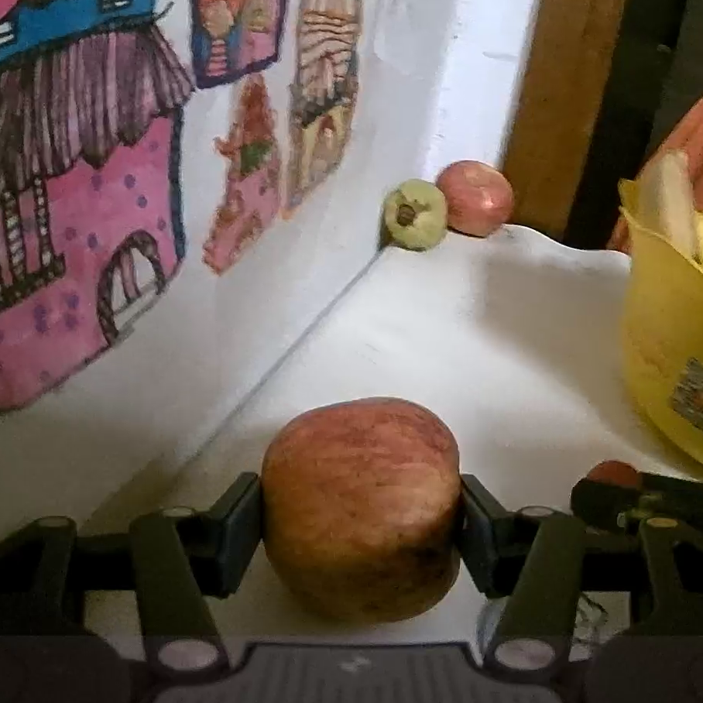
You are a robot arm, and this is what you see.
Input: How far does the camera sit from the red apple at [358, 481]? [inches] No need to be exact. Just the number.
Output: 5
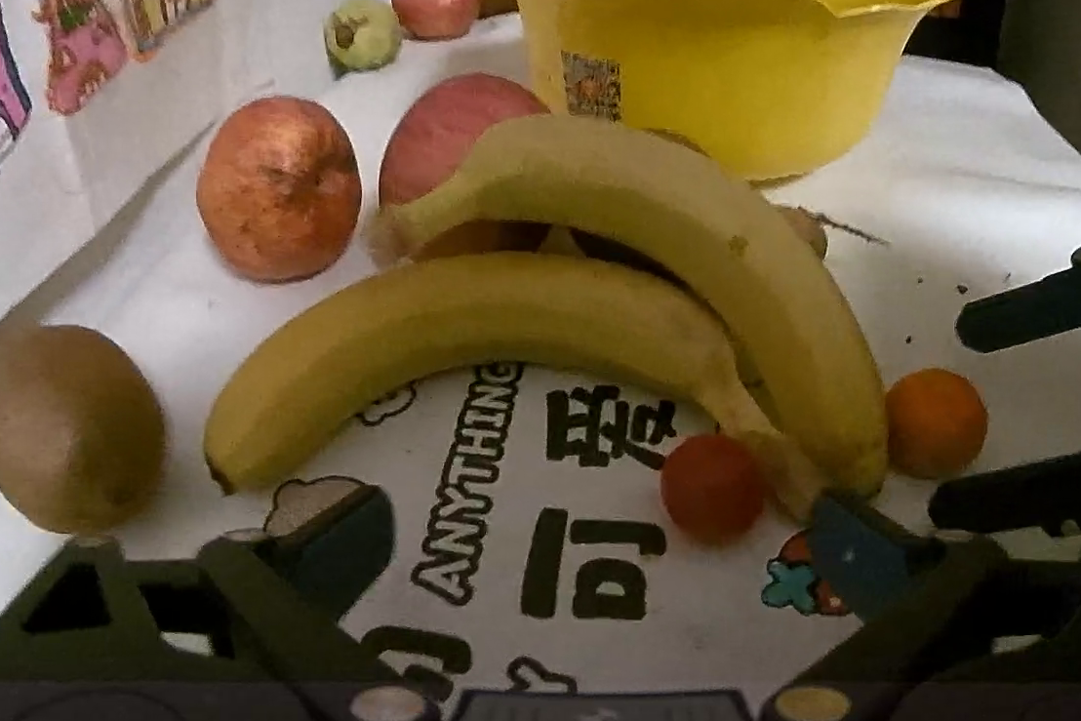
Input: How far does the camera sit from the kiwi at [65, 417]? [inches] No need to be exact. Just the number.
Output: 6
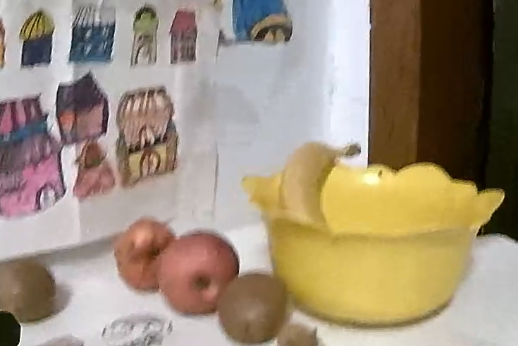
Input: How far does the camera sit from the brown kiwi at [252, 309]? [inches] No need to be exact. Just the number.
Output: 15
